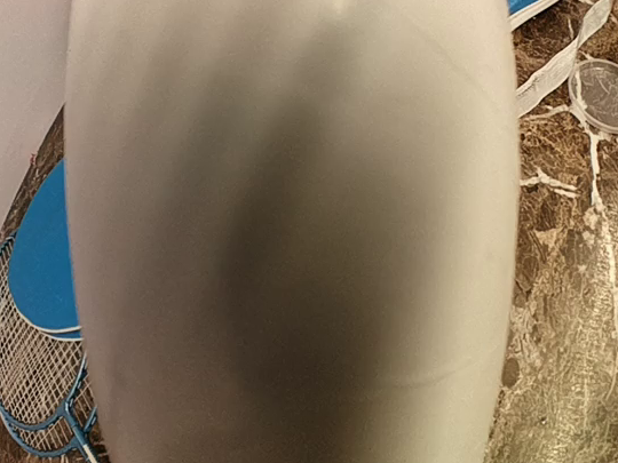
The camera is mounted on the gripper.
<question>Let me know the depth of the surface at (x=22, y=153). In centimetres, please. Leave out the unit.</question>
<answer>45</answer>
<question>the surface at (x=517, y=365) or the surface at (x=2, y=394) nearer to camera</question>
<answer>surface at (x=517, y=365)</answer>
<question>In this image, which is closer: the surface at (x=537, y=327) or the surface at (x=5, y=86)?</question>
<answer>surface at (x=537, y=327)</answer>
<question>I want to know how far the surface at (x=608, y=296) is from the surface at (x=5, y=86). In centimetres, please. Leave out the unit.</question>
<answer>67</answer>
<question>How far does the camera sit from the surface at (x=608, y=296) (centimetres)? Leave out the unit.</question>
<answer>19</answer>
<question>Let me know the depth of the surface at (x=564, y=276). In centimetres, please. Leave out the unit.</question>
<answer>20</answer>
